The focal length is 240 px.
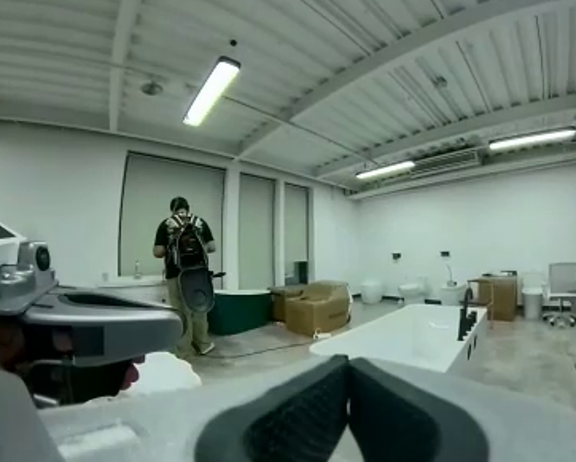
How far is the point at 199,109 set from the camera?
2379 mm

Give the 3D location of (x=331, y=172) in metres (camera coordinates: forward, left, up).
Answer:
(4.682, -0.842, 1.162)

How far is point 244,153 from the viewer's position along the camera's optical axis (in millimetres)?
3907

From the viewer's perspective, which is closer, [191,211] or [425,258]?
[191,211]

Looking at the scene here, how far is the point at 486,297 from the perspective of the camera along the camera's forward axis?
2.738 meters

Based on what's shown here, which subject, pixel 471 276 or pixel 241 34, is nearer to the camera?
pixel 241 34

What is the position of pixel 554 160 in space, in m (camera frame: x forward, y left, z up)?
(2.343, -4.156, 1.221)

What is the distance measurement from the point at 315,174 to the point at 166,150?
283.2 centimetres

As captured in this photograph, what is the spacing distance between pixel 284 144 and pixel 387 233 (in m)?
3.094

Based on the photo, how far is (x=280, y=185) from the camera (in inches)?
189.17

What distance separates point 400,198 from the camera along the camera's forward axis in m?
5.028

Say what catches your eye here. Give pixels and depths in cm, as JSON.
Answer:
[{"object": "towels", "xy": [156, 375], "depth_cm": 56.2}]

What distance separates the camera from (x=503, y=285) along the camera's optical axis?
8.819 ft

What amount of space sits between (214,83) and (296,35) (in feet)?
2.664

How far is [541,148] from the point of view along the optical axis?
2525 millimetres

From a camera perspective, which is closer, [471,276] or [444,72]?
[444,72]

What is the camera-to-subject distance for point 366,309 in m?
4.457

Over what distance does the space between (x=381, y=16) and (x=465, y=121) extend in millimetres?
2057
